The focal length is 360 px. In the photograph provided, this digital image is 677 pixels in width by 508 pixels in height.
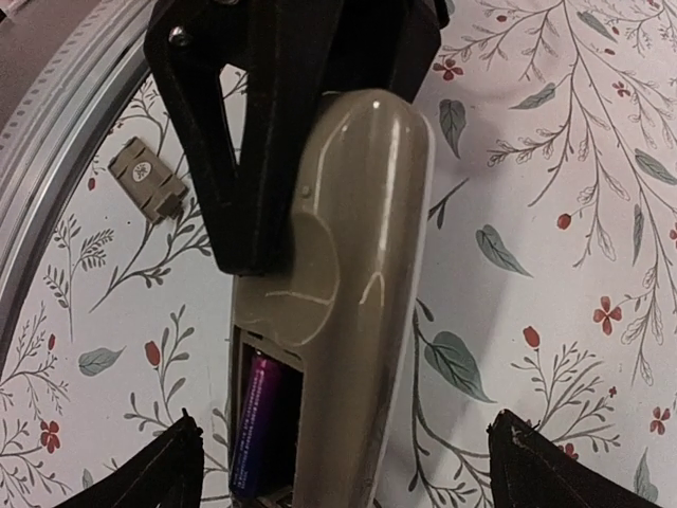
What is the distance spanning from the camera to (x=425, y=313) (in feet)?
0.408

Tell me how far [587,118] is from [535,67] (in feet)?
0.125

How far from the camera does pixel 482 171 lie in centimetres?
13.8

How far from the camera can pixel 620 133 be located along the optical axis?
0.135 m

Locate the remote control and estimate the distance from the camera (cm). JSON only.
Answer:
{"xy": [360, 265], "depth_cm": 6.6}

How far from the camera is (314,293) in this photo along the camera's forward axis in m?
0.070

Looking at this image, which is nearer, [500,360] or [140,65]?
[500,360]

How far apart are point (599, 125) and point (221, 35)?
0.555 feet

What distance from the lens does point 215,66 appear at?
8.7 cm

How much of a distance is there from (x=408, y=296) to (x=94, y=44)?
307mm

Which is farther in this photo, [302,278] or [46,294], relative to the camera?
[46,294]

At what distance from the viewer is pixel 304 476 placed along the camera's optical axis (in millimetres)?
72

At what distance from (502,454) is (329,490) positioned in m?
0.049

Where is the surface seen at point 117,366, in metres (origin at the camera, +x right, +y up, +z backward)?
(-0.097, -0.050, -0.132)

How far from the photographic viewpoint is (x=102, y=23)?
22.0 centimetres

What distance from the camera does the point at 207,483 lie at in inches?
4.47

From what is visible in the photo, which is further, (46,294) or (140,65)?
(140,65)

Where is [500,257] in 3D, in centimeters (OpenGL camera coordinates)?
(6.0, -0.2, -12.7)
